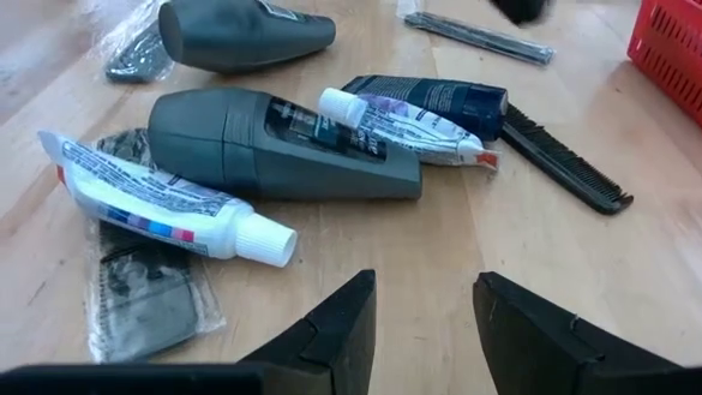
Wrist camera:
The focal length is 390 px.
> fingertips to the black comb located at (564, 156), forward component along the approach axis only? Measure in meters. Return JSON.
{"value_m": 0.116}
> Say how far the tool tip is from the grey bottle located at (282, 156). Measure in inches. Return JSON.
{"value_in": 3.1}
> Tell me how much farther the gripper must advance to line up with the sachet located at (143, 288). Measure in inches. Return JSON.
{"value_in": 1.0}
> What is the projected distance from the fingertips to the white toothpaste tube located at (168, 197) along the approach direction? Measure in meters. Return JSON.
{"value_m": 0.044}
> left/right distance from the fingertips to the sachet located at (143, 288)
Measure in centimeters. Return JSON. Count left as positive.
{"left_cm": 9.8}
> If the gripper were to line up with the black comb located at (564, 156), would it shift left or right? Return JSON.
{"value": "right"}
